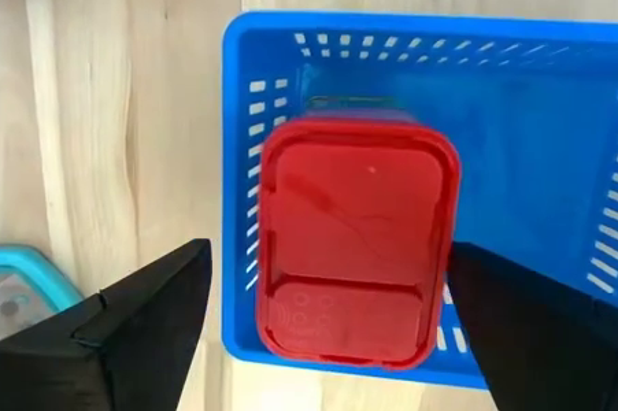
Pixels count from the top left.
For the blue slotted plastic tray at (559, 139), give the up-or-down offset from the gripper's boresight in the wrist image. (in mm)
up 12mm
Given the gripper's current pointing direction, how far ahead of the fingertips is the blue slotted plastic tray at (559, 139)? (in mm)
72mm
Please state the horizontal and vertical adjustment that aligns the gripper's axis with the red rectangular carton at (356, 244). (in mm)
right 7mm, up 5mm
